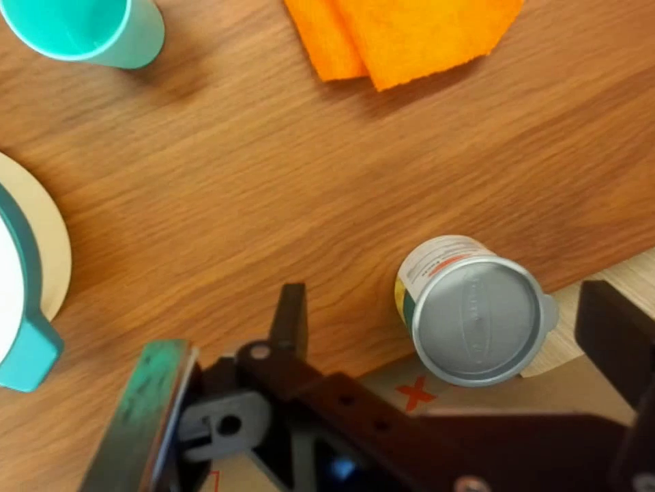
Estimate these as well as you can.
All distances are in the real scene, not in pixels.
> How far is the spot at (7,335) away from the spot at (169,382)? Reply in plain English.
I'd say 6.3 inches.
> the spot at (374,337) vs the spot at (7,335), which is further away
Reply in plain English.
The spot at (374,337) is the more distant one.
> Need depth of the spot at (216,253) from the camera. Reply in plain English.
Somewhere near 11.1 inches.
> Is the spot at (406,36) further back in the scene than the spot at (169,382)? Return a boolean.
True
